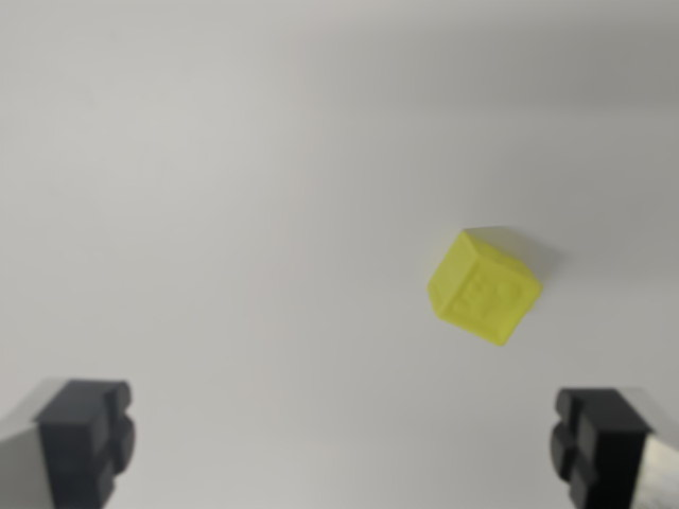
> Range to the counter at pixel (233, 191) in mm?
About 409 mm
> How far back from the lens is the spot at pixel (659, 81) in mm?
About 379 mm
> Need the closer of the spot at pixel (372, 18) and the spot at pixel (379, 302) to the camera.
The spot at pixel (372, 18)
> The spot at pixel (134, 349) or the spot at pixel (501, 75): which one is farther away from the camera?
The spot at pixel (134, 349)
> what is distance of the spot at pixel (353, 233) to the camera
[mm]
About 419 mm
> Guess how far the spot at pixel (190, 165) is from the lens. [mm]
About 403 mm
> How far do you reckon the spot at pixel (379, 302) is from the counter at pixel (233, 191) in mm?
About 145 mm
